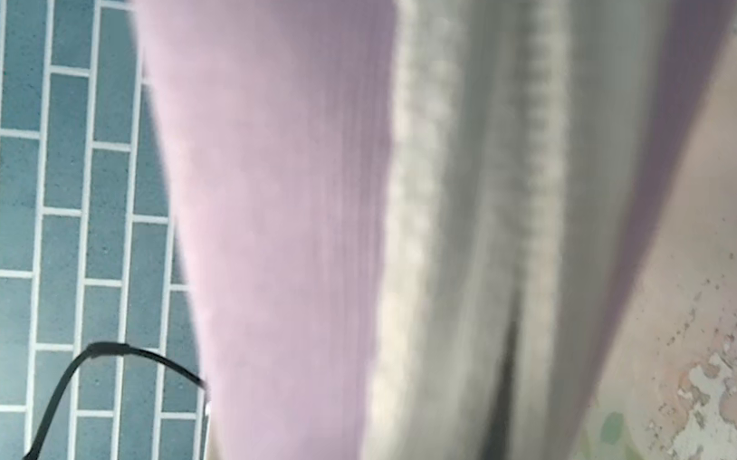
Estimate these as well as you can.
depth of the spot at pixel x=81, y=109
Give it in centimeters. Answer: 57.4 centimeters
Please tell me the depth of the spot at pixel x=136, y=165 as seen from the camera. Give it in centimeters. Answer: 59.3 centimeters
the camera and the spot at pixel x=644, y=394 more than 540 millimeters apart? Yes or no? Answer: no
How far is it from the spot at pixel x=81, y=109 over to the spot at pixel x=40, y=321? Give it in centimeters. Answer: 19.9 centimeters
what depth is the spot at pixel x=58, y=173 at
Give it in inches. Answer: 22.8 inches
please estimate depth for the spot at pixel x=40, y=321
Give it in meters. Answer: 0.597 meters
